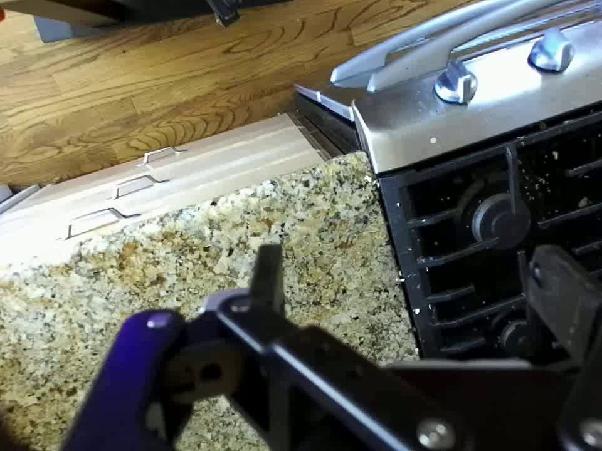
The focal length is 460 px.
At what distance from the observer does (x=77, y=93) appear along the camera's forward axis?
136.7cm

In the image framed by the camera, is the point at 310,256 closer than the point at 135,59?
Yes

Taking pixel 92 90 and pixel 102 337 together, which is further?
pixel 92 90

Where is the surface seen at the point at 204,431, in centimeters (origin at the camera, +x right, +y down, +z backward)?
(-14.0, 30.2, -68.2)

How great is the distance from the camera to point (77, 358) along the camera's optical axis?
2.030 ft

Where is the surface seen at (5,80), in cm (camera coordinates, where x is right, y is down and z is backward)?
(-83.1, -41.0, -134.3)

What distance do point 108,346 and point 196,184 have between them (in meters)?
0.256

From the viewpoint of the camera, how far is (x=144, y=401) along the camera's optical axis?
0.279ft

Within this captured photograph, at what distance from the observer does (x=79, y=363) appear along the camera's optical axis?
0.622 meters

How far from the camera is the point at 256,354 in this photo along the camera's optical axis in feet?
0.328

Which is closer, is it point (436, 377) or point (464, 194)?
point (436, 377)

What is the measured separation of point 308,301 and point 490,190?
0.972 feet

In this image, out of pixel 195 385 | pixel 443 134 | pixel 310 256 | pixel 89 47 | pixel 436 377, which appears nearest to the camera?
pixel 436 377

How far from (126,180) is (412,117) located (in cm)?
65.6

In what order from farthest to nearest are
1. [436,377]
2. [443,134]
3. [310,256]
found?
[310,256] > [443,134] > [436,377]

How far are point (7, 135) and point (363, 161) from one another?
4.180 ft

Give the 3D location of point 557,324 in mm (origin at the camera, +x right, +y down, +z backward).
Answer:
(80, 31, -140)

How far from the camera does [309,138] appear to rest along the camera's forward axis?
788mm

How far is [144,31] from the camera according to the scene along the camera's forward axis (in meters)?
1.296

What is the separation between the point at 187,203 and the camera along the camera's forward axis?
1.951 ft

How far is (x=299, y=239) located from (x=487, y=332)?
322 millimetres

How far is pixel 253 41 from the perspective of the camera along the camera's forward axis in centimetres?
133.1

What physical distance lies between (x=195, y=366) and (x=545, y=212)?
25.60 inches
